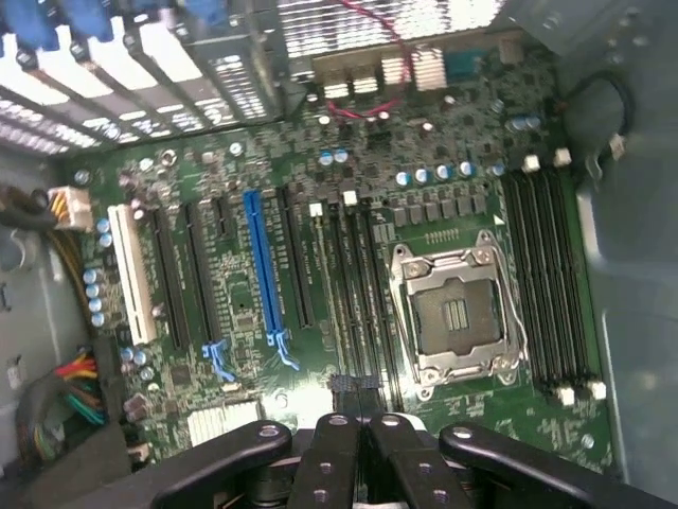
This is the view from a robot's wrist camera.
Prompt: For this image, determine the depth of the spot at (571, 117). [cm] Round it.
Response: The spot at (571, 117) sits 26 centimetres from the camera.

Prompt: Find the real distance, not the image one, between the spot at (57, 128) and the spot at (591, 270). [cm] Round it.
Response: The spot at (57, 128) and the spot at (591, 270) sit about 33 centimetres from each other.

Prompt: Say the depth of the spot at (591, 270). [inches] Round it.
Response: The distance between the lens and the spot at (591, 270) is 11 inches.

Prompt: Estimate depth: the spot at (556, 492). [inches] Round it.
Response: Seen from the camera, the spot at (556, 492) lies at a depth of 3 inches.

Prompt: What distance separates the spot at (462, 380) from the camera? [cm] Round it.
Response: The camera sees the spot at (462, 380) at a depth of 27 centimetres.

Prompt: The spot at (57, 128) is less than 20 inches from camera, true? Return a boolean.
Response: true

